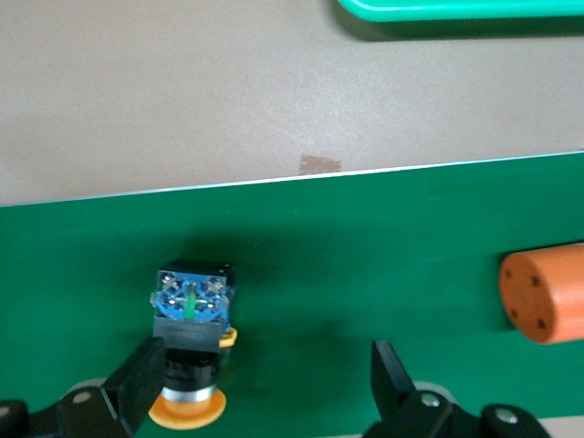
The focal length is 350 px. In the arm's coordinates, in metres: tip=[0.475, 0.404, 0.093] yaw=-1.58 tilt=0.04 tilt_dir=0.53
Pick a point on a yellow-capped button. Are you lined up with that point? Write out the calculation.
Yellow-capped button: pixel (190, 351)
Going straight down, the gripper lands at: (275, 325)
Gap right in the picture ≈ -0.037 m
Gap up in the picture ≈ 0.000 m
Picture right, in the arm's axes = (cos(yaw), sin(yaw)) = (cos(-1.58), sin(-1.58)) = (-0.009, -1.000)
Picture up, in the arm's axes = (-sin(yaw), cos(yaw)) = (1.000, -0.009)
Move = gap right × picture right + gap up × picture up = -0.037 × (-0.009, -1.000) + 0.000 × (1.000, -0.009) = (0.000, 0.037) m
Goal = tip + move = (0.475, 0.404) + (0.000, 0.037) = (0.475, 0.441) m
Length of the move = √(0.000² + 0.037²) = 0.037 m
Lined up (within 0.02 m)? 0.037 ≥ 0.02, so no
